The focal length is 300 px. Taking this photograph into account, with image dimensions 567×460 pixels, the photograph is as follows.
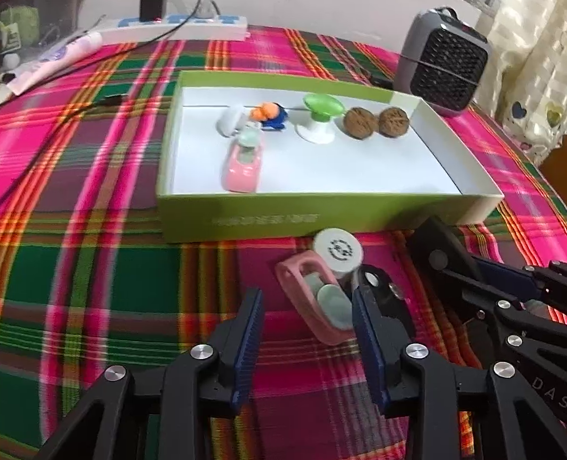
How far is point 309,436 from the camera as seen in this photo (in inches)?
4.18

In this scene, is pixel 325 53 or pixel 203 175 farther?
pixel 325 53

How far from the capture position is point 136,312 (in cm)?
12.8

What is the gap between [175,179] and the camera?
18.0 cm

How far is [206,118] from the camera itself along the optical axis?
22.7 cm

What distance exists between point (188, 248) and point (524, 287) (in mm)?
192

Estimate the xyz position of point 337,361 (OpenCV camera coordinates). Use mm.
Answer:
(25, 63, 131)

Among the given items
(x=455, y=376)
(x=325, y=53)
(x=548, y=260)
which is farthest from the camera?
(x=325, y=53)

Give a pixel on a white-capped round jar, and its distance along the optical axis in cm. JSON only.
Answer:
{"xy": [337, 249], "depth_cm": 14.9}

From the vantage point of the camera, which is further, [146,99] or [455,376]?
[146,99]

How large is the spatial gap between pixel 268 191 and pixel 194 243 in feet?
0.197

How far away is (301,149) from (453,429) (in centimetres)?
20.8

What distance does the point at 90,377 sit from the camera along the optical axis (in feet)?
0.335

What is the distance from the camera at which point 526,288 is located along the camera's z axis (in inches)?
4.97

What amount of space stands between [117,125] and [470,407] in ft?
0.906

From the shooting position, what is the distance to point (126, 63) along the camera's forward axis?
283 millimetres

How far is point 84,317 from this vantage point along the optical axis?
119 mm

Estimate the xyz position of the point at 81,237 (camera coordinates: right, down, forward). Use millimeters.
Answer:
(-118, 5, 144)

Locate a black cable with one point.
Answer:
(23,174)

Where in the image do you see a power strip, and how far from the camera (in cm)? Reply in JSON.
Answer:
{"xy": [216, 31], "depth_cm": 35.3}
